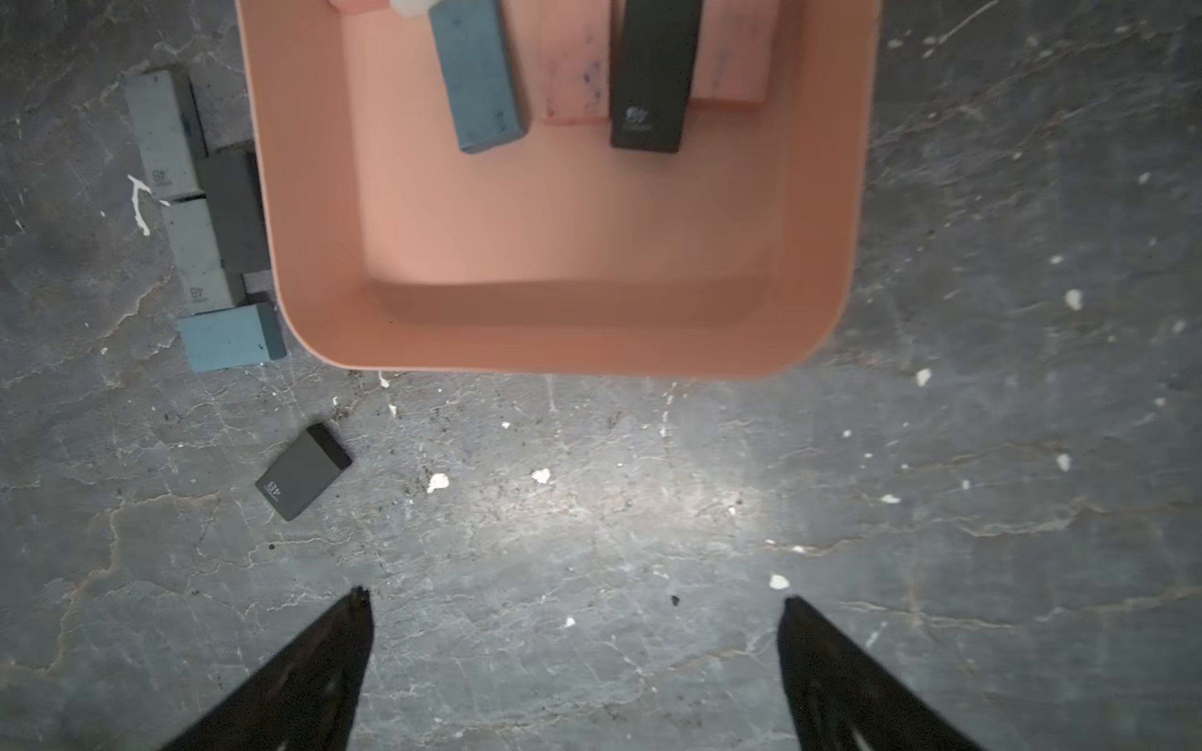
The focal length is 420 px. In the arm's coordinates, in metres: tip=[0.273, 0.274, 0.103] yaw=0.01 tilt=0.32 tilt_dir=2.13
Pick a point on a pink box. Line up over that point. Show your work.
Pink box: at (571, 214)
Where the gripper would land: (620, 455)
Error right in the picture ≈ -0.022 m
Error up in the picture ≈ 0.095 m
Picture right, in the arm's axes = (cos(yaw), sin(yaw)) = (cos(0.01), sin(0.01)) = (1.000, 0.010)
Picture up, in the arm's axes = (-sin(yaw), cos(yaw)) = (-0.010, 1.000)
Move = error right × picture right + error up × picture up = -0.022 × (1.000, 0.010) + 0.095 × (-0.010, 1.000) = (-0.023, 0.095) m
Target = tip + move = (0.273, 0.274) + (-0.023, 0.095) = (0.250, 0.369) m
Distance to move = √((-0.023)² + 0.095²) = 0.098 m
Lined up to begin with (within 0.02 m)? 0.098 ≥ 0.02, so no
